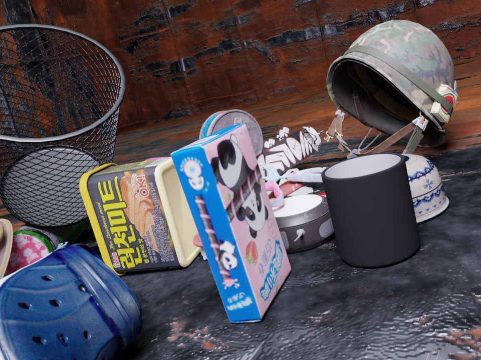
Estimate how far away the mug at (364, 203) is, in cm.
45.6
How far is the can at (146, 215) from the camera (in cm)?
54.9
